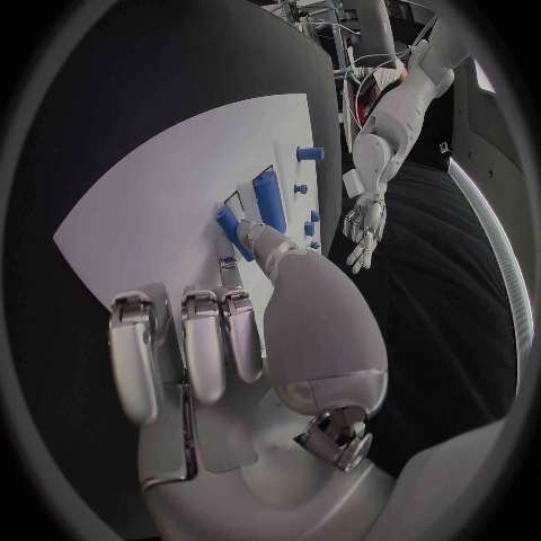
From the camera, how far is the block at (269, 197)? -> Depth: 149 mm.
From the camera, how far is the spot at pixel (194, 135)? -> Depth: 99 mm.
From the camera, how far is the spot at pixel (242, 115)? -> Depth: 131 mm.
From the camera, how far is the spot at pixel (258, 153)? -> Depth: 160 mm.
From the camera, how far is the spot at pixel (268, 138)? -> Depth: 168 mm.
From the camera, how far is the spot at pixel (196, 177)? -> Depth: 111 mm.
